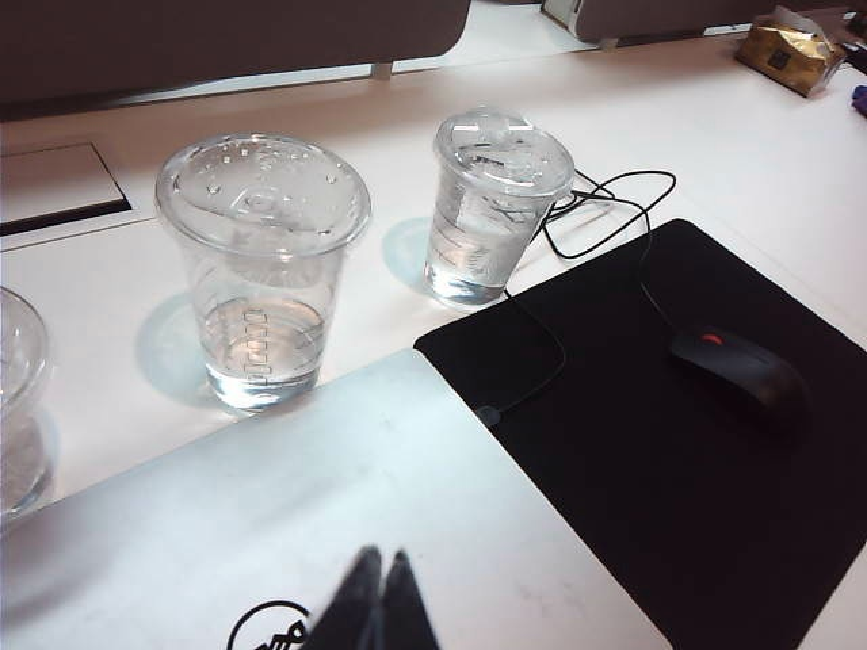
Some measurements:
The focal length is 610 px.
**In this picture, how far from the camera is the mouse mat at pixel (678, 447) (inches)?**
Approximately 16.7 in.

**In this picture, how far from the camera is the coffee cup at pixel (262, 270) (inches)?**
Approximately 11.0 in.

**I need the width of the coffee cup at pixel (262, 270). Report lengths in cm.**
I'd say 8.5 cm.

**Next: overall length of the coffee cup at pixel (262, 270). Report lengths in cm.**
14.6 cm, roughly.

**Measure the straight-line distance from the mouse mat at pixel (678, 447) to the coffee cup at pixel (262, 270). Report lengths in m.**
roughly 0.303 m

